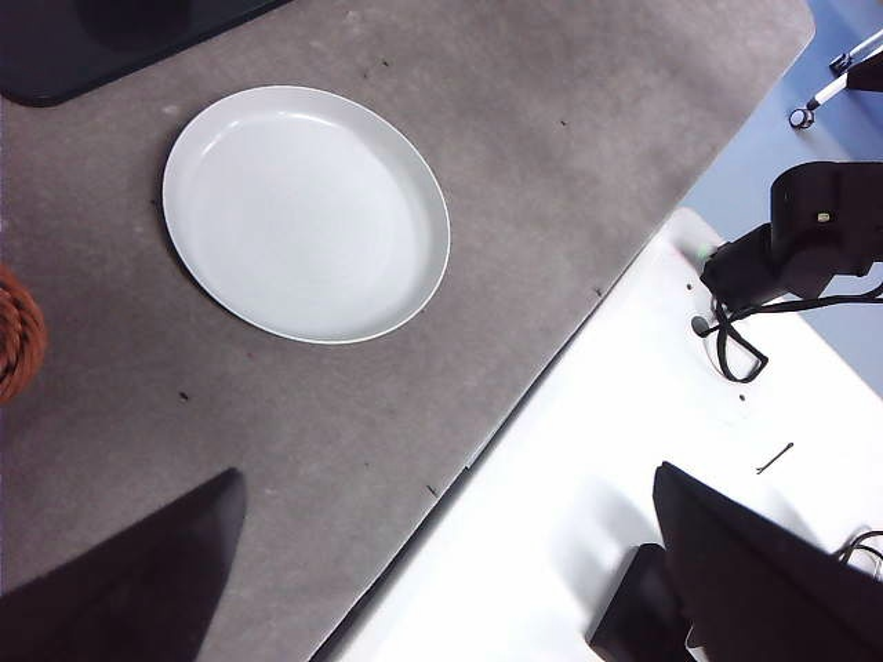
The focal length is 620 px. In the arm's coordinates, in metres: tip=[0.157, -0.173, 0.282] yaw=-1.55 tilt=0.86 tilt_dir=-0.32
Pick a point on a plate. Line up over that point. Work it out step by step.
Plate: at (306, 213)
Spot straight below the gripper: (283, 576)
Offset right in the image ≈ -0.011 m, after correcting for the viewing angle (in raw pixels, the point is right of the landing spot)
Offset up in the image ≈ 0.227 m
Image right, in the arm's axes = (cos(yaw), sin(yaw)) = (cos(-1.55), sin(-1.55)) = (0.021, -1.000)
Image up, in the arm's axes = (-sin(yaw), cos(yaw)) = (1.000, 0.021)
Move = offset right · image right + offset up · image up = -0.011 · (0.021, -1.000) + 0.227 · (1.000, 0.021) = (0.227, 0.016) m
New position = tip + move = (0.157, -0.173) + (0.227, 0.016) = (0.384, -0.157) m
Length of the move = √(0.227² + 0.016²) = 0.228 m
Lined up already (within 0.02 m)? 0.228 ≥ 0.02, so no
